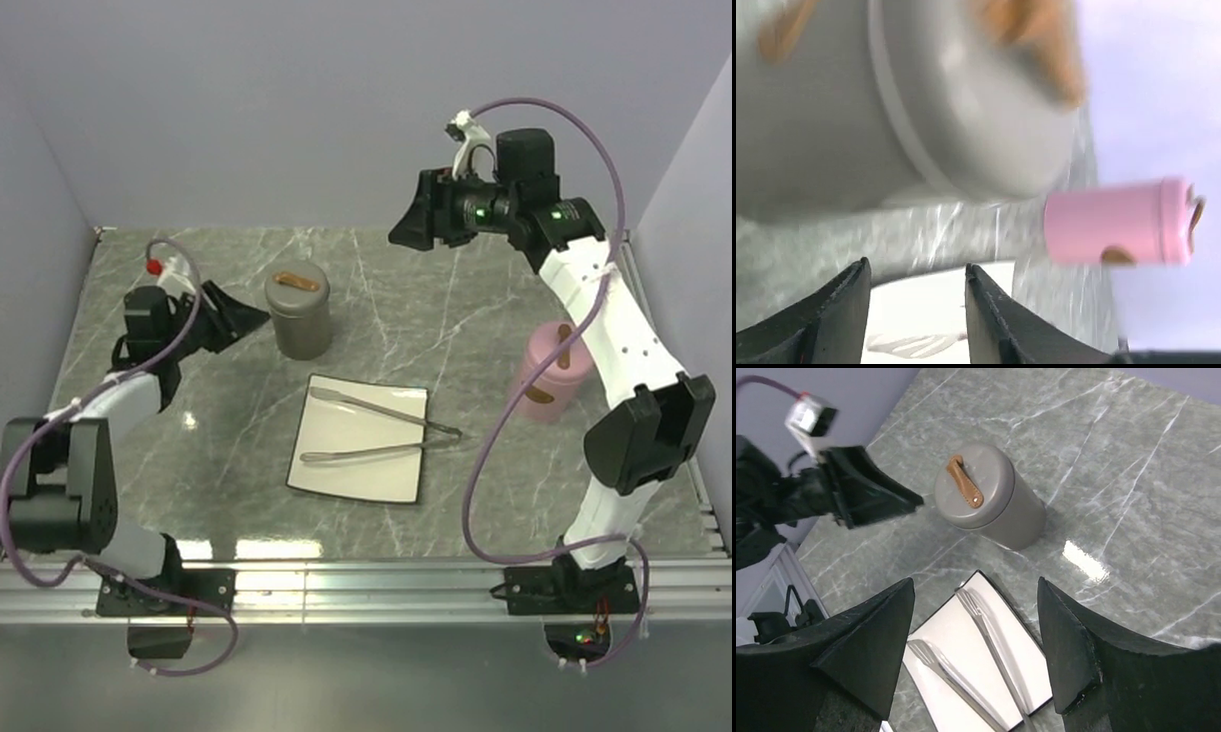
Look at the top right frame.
Am I, at my fingertips, closer than 3.4 cm to the box @ (862, 106)? Yes or no?
No.
